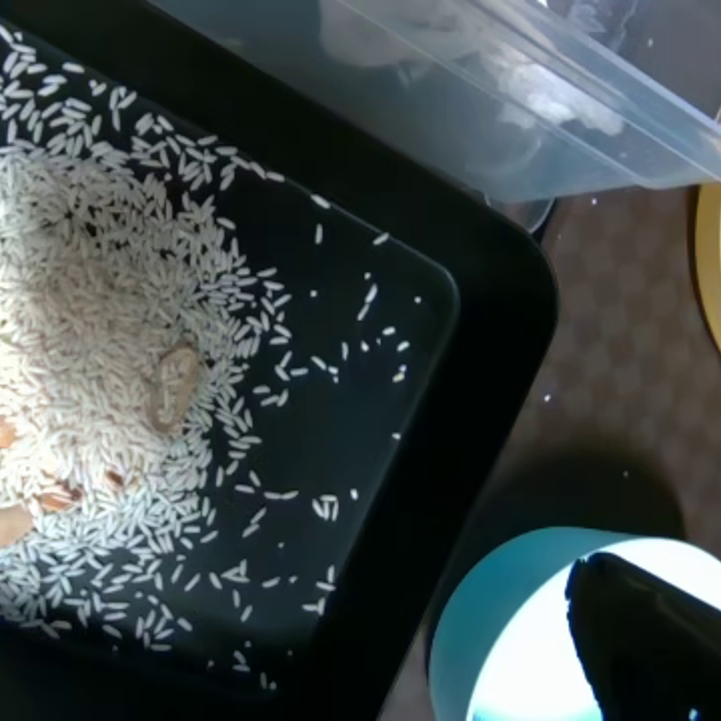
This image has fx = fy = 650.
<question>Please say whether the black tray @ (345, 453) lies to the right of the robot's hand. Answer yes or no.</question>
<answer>yes</answer>
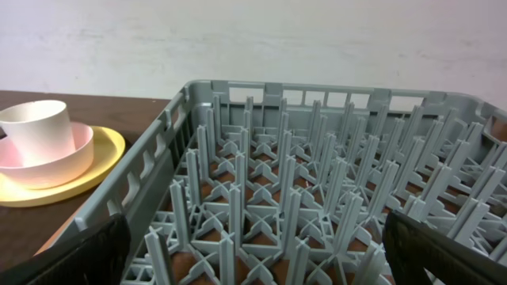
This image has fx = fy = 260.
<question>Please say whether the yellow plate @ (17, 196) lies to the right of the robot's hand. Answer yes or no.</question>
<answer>no</answer>
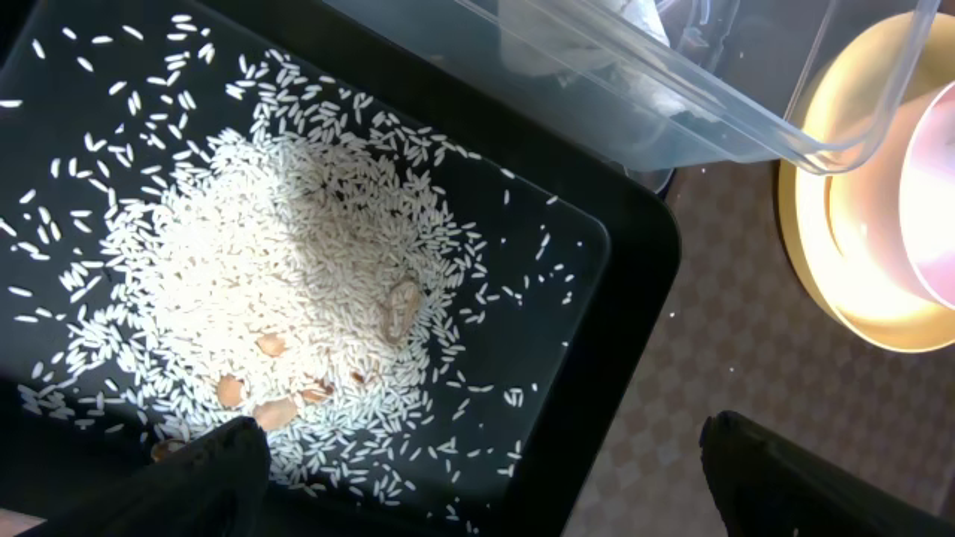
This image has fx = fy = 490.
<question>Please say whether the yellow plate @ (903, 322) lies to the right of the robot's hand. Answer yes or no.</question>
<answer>yes</answer>
